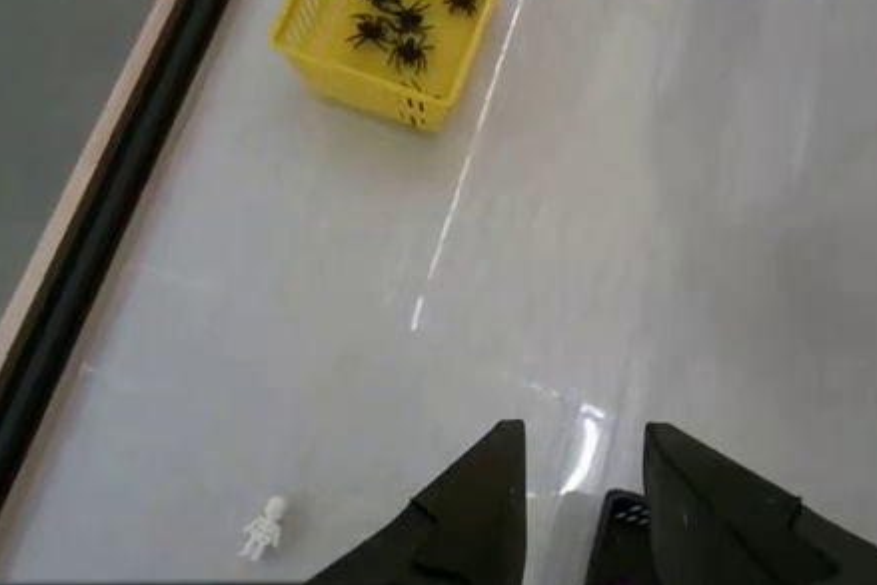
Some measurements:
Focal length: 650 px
The straight-line distance between the gripper tips and the little white skeleton @ 264,526 is 30.1 cm.
